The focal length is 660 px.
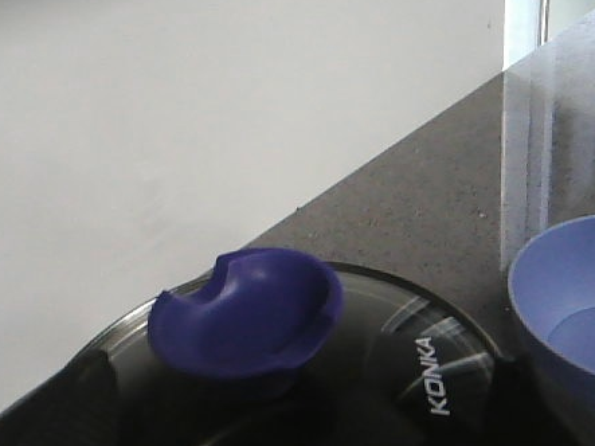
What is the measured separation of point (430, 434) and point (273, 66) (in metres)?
0.380

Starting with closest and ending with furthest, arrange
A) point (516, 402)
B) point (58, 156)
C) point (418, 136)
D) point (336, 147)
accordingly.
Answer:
point (516, 402) → point (58, 156) → point (336, 147) → point (418, 136)

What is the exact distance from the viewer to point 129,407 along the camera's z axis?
26.1cm

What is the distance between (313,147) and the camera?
59.8cm

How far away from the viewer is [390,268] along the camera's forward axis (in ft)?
1.702

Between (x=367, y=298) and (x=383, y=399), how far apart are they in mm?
52

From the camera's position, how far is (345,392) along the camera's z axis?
0.229 meters

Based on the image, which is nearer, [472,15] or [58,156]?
[58,156]

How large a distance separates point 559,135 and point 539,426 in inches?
24.05

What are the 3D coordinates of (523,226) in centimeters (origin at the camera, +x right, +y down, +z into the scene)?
(18.3, 0.3, 53.5)

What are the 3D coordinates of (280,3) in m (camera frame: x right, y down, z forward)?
(-0.014, -0.171, 0.513)

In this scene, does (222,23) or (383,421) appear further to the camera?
(222,23)

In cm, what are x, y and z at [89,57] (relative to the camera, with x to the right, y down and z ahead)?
(-13.1, -10.4, 41.8)

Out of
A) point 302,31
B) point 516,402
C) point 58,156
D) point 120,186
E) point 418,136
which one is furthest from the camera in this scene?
point 418,136

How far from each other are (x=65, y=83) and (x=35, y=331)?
16.8 cm

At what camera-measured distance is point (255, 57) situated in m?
0.513

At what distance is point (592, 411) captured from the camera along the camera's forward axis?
0.343 meters

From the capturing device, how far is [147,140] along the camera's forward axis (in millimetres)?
467

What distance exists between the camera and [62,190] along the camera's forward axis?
1.424ft

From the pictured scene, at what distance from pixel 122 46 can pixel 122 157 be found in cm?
7.5

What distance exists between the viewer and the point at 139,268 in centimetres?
50.1

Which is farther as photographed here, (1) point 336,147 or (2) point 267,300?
(1) point 336,147

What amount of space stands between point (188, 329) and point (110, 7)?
0.930 ft
